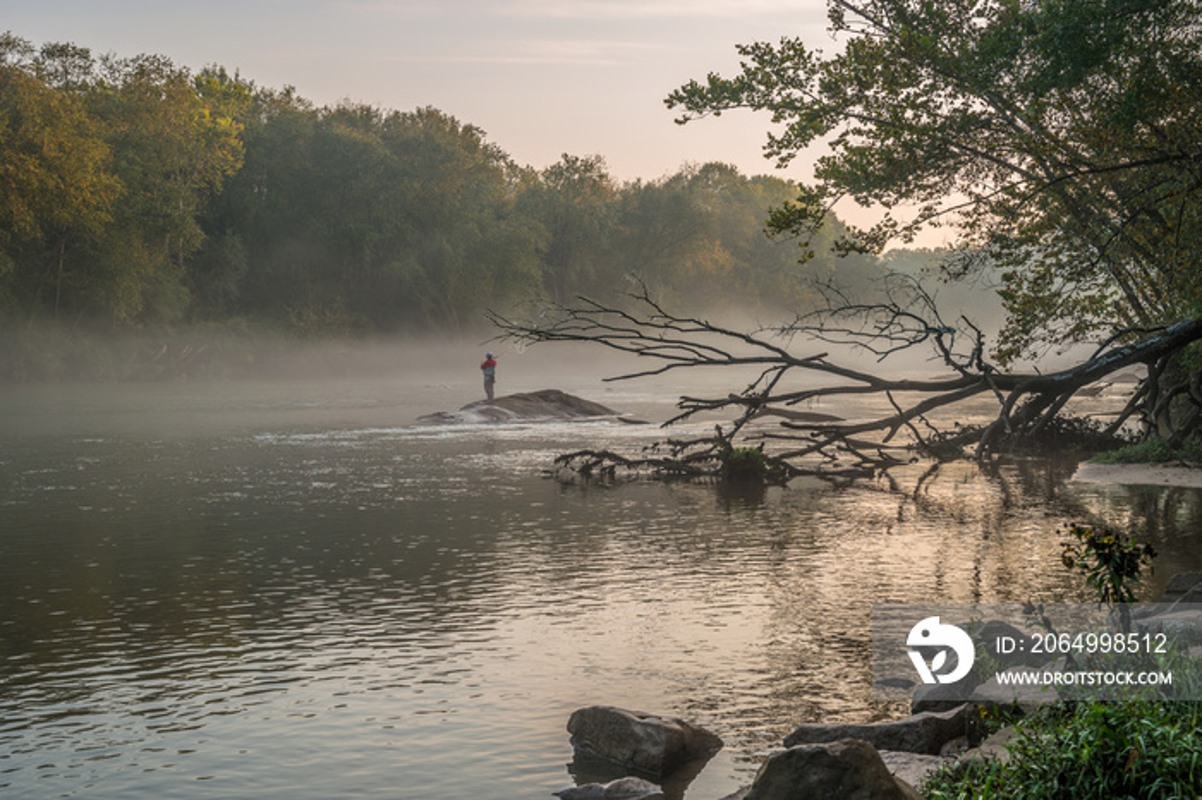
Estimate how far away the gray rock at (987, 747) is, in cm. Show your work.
Edge pixels: (959, 761), (1014, 726)
Actual size ≈ 42.2 cm
Size in pixels = √((1014 − 959)² + (761 − 726)²) = 65 px
Focal length ≈ 1210 px
Depth = focal length × actual size / size in pixels = 1210 × 42.2 / 65 = 785.6 cm
